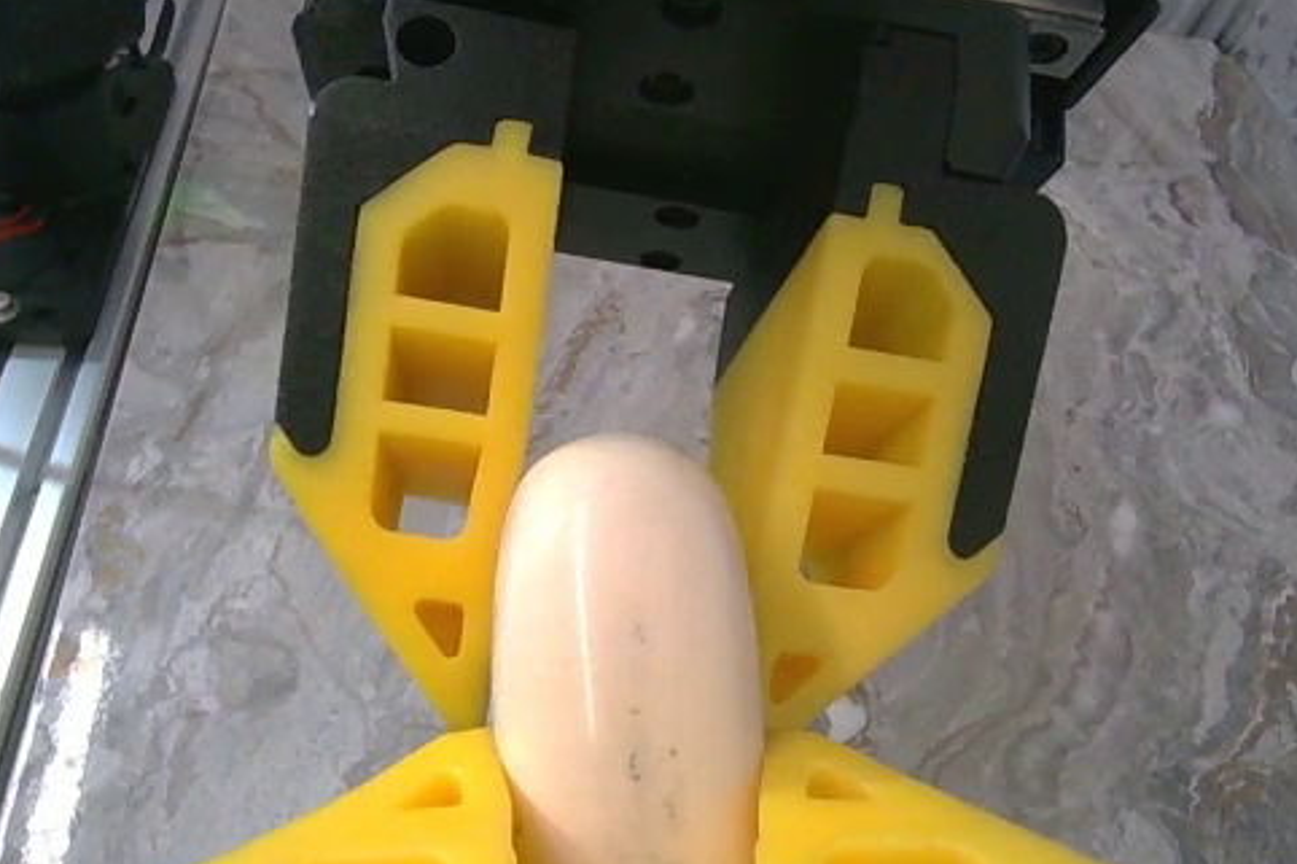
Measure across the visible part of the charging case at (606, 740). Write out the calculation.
Physical span ~ 2.1 cm
Edge pixels: (496, 740), (762, 740)
Span in the image = 762 - 496 = 266 px
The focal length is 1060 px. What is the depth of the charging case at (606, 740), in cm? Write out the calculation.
Depth = focal length * physical span / span in the image = 1060 * 2.1 / 266 = 8.4 cm
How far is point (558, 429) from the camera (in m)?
0.467
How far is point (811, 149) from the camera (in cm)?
12.4
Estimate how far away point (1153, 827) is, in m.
0.393
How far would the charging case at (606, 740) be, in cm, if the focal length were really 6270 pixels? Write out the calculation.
Depth = focal length * physical span / span in the image = 6270 * 2.1 / 266 = 49.5 cm
